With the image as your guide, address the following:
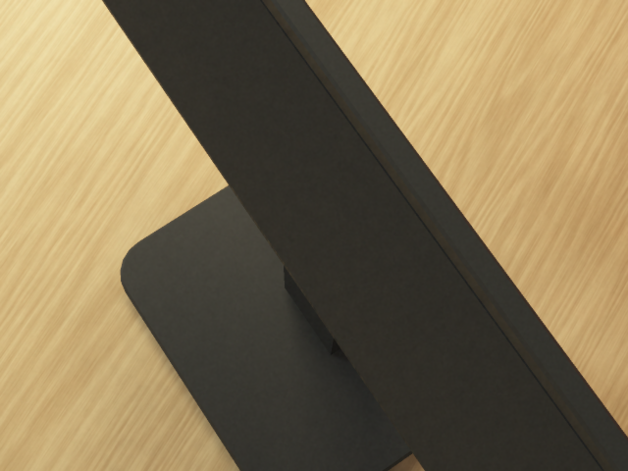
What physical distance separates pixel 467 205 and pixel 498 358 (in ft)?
1.535

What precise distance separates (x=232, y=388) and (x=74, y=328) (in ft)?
0.380

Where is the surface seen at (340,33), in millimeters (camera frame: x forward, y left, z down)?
(811, -19, -147)

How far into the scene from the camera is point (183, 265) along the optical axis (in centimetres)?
75.2

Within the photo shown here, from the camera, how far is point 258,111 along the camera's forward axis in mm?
421

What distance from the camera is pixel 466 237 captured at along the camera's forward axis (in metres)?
0.295

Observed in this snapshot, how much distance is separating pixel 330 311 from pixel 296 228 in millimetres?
71

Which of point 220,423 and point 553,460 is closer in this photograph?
point 553,460

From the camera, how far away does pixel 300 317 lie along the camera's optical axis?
0.744 metres

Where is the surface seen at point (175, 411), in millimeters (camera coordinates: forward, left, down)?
(736, 92, 116)

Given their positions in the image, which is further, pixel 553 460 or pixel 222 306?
pixel 222 306

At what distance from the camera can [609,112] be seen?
79.7 cm

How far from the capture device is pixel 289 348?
0.738 metres

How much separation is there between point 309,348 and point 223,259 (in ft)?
0.277

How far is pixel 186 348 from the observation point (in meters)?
0.737

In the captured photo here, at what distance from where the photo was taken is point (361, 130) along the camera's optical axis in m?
0.308

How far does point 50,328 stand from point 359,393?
8.35 inches

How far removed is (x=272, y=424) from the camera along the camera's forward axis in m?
0.724

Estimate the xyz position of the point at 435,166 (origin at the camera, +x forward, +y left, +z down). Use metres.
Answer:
(0.784, -0.085, -0.049)

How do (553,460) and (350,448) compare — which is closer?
(553,460)

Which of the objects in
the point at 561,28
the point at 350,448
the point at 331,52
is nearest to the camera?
the point at 331,52

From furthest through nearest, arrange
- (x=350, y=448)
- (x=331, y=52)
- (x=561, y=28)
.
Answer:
(x=561, y=28) > (x=350, y=448) > (x=331, y=52)

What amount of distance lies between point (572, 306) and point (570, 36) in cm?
20.1
